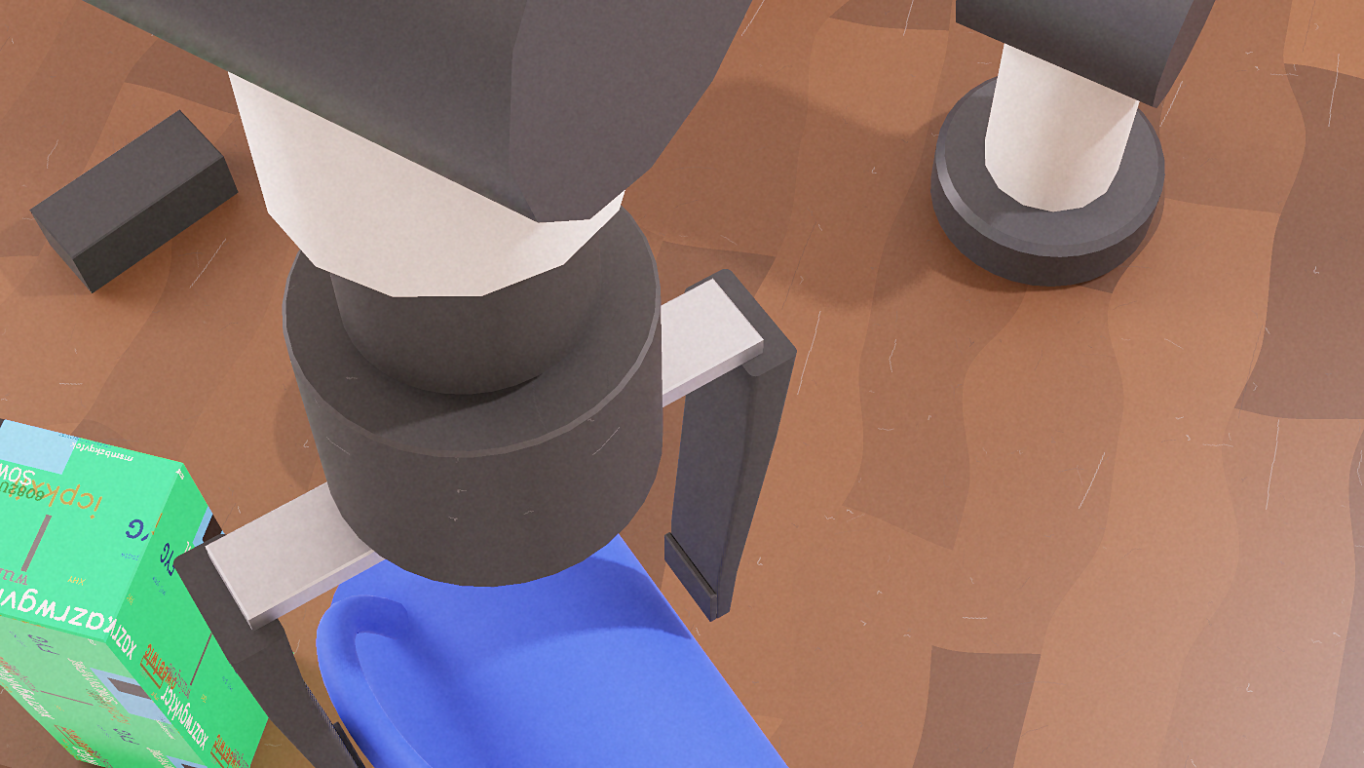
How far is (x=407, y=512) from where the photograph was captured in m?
0.366

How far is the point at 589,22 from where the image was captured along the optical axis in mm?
245

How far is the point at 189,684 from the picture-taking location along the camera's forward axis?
738 millimetres

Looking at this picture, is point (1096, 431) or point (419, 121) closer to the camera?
point (419, 121)

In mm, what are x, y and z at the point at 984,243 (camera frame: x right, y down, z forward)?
(145, -67, 919)

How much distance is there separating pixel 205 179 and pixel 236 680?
27.7cm

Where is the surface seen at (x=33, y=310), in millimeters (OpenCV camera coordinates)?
(-318, -36, 943)

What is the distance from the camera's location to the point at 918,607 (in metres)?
0.860

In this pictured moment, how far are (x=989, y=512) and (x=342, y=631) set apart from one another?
1.486 ft

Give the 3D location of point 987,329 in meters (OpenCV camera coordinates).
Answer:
(0.147, -0.026, 0.926)

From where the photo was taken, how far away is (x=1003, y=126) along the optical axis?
0.888 meters

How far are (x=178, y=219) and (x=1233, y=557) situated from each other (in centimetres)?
53.0

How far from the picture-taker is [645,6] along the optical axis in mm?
260

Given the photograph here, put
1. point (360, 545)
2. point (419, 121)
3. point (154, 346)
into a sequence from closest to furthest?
point (419, 121), point (360, 545), point (154, 346)

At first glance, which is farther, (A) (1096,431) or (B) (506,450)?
(A) (1096,431)

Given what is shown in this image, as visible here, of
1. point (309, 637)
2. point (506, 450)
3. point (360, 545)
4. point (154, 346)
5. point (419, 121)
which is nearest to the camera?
point (419, 121)

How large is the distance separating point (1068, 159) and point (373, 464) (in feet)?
1.910

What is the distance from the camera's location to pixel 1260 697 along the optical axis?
2.746 ft

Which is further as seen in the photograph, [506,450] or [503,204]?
[506,450]

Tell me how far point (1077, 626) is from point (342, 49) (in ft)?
2.182

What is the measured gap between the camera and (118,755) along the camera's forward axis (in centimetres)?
80.5

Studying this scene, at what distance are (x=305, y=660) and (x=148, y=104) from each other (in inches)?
12.74

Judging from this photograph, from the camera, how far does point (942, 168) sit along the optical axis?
3.051ft
